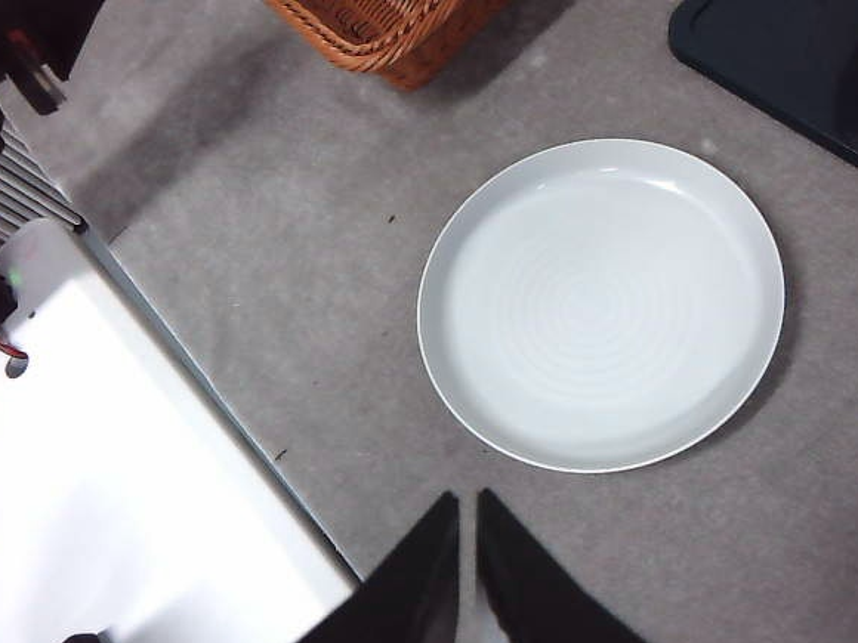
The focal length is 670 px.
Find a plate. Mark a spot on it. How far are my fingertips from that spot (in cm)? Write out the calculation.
Where the fingertips would meet: at (469, 512), depth ≈ 12.3 cm
Plate: at (601, 303), depth ≈ 35.5 cm
Forward = object depth − fingertip depth = 35.5 − 12.3 = 23.2 cm
Right of the fingertips ≈ 7.2 cm
Down from the fingertips ≈ -5.6 cm
Distance = √(forward² + right² + down²) = √(23.2² + 7.2² + (-5.6)²) = 24.9 cm
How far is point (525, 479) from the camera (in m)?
0.340
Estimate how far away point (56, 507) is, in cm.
41.8
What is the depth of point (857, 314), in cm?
31.9
